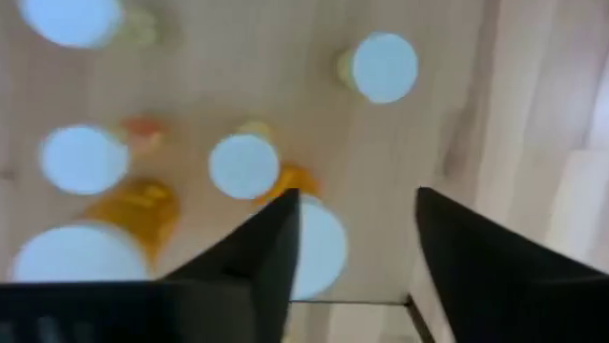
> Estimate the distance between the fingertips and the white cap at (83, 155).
approximately 10.5 centimetres
